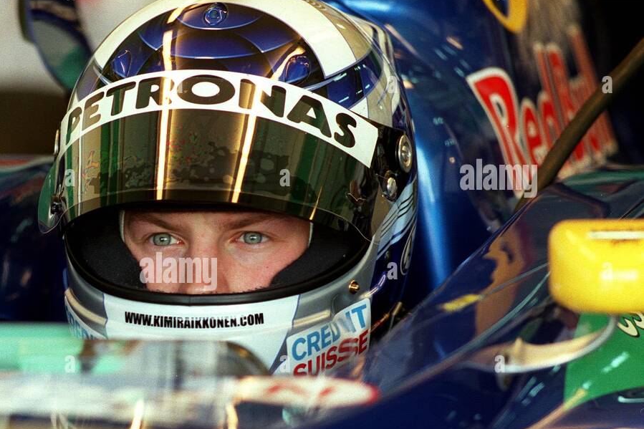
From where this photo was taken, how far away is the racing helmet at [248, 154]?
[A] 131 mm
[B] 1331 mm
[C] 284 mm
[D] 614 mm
[B] 1331 mm
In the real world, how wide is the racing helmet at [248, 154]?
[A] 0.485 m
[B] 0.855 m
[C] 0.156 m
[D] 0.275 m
[D] 0.275 m
